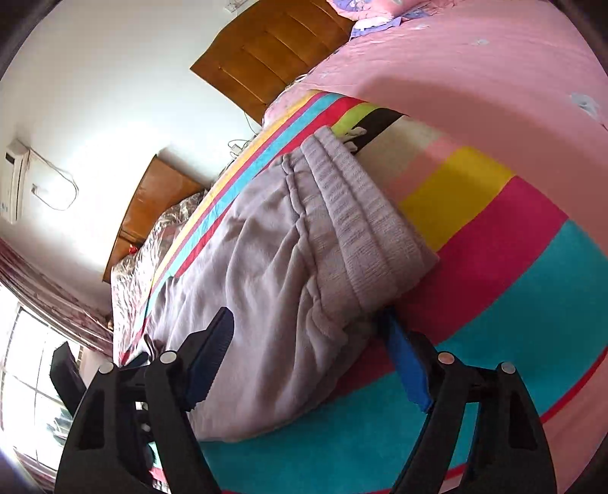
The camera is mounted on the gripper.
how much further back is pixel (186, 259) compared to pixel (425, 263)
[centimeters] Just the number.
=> 31.9
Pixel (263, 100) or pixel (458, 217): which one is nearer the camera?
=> pixel (458, 217)
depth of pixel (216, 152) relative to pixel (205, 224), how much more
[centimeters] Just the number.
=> 102.6
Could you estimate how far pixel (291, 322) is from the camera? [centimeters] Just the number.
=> 13.2
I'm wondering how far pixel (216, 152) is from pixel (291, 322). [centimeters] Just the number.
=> 163.7
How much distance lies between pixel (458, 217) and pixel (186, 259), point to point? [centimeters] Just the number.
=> 45.4
